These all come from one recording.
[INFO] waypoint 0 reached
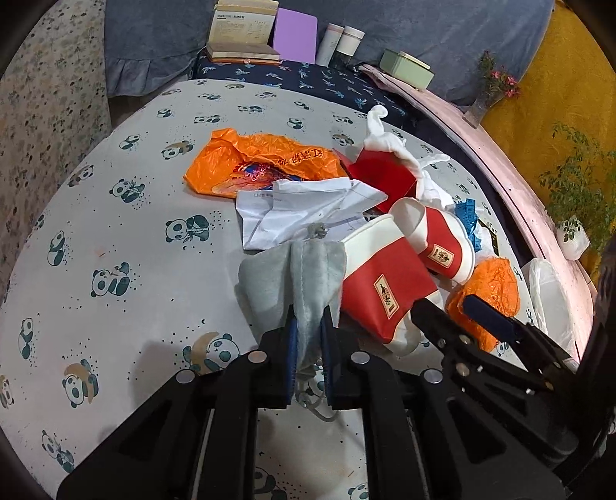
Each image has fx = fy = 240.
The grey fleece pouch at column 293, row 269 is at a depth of eleven centimetres.
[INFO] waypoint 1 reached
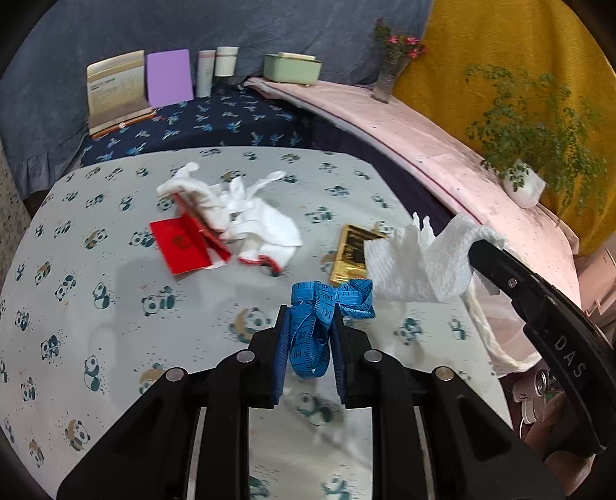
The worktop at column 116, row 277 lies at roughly eighteen centimetres from the camera.
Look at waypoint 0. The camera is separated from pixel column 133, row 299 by twelve centimetres.
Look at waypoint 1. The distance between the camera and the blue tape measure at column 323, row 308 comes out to eleven centimetres.
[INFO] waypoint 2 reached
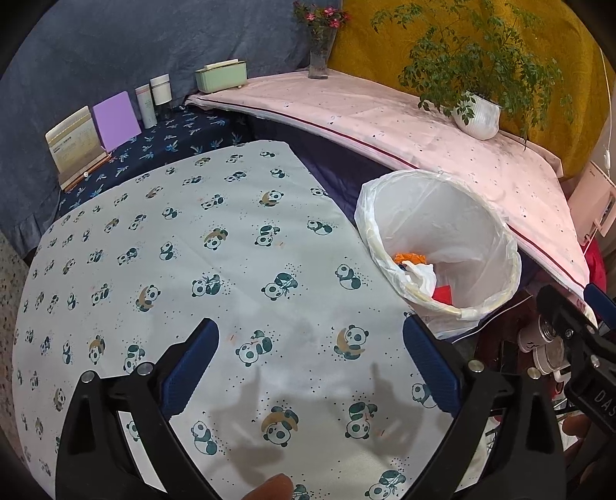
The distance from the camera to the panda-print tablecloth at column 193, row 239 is twenty-eight centimetres.
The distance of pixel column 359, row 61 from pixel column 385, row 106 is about fifty-four centimetres.
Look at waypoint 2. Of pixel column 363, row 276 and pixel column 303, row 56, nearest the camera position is pixel column 363, row 276.
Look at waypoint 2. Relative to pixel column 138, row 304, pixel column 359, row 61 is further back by sixty-four centimetres.
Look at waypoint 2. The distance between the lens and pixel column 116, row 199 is thirty-five centimetres.
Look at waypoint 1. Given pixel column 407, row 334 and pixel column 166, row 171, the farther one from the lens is pixel column 166, row 171.
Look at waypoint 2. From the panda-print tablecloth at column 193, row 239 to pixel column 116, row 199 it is twenty-six centimetres.
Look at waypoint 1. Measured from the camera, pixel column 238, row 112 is sixty centimetres away.
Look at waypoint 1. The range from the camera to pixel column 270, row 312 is twenty-one centimetres.
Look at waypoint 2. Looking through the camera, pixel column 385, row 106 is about sixty centimetres away.
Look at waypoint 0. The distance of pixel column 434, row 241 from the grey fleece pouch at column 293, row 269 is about thirteen centimetres.
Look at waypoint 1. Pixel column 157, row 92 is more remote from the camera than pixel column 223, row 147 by fifteen centimetres.
